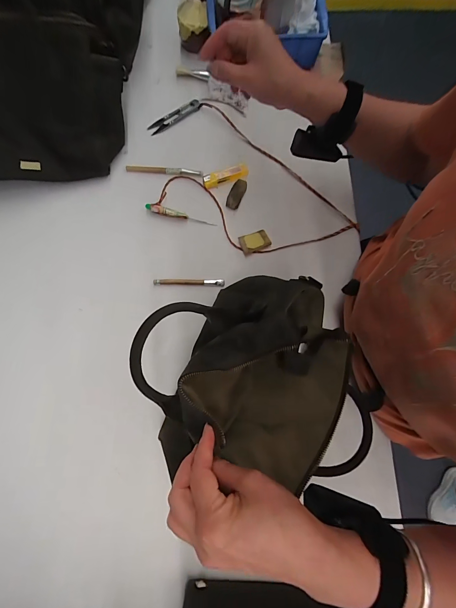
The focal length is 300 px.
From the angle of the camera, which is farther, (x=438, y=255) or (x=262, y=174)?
(x=262, y=174)

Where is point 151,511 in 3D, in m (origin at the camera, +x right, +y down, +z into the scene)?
(-0.105, 0.285, 0.411)

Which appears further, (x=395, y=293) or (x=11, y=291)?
(x=11, y=291)

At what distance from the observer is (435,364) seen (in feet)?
0.750

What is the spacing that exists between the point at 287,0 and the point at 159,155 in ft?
1.137

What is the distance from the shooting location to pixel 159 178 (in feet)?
1.671

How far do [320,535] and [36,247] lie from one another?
0.523m

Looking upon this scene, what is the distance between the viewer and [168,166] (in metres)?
0.509

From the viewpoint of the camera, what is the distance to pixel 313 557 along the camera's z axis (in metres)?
0.209

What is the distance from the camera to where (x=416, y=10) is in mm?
1425

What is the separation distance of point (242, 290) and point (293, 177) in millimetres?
241

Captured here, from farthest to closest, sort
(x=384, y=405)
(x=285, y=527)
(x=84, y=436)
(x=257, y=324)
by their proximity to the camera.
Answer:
(x=84, y=436) > (x=384, y=405) > (x=257, y=324) > (x=285, y=527)

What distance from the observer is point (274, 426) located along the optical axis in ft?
1.137

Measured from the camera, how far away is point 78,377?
1.482 ft

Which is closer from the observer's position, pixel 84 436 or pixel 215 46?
pixel 215 46

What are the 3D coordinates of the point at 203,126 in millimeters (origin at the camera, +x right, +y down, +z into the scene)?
(-43, -309, 521)

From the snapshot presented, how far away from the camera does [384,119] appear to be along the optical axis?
368 mm

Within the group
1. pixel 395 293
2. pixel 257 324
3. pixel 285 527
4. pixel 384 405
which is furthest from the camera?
pixel 384 405

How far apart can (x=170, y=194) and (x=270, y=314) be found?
11.29 inches

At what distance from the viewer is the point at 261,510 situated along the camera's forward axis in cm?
21.9

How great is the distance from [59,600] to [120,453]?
0.184m

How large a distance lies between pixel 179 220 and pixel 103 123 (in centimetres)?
18.1

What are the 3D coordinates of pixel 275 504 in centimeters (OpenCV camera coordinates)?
(3.6, 15.0, 22.4)
